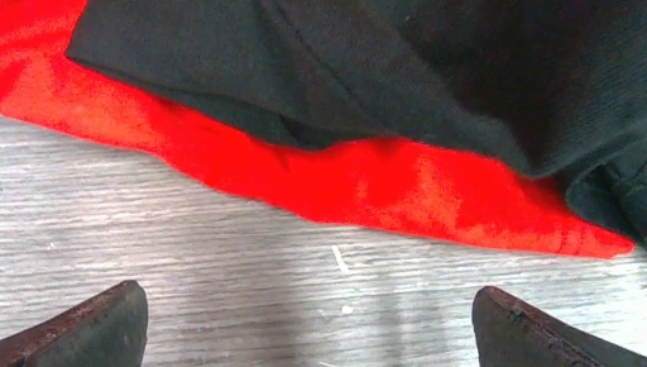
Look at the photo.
Question: How far does the spot at <78, 280> lie from the point of view of this shot?
[a] 0.827 metres [b] 0.390 metres [c] 0.184 metres
Answer: [c] 0.184 metres

Question: Pick the farther one: the spot at <296, 365> or the spot at <556, 28>.
[a] the spot at <296, 365> [b] the spot at <556, 28>
Answer: [a] the spot at <296, 365>

Question: Give me the range from the camera to the spot at <295, 10>.
[a] 0.104 metres [b] 0.158 metres
Answer: [a] 0.104 metres

Question: is the camera less than 0.1 metres away from the spot at <501, 208>
[a] Yes [b] No
Answer: [b] No

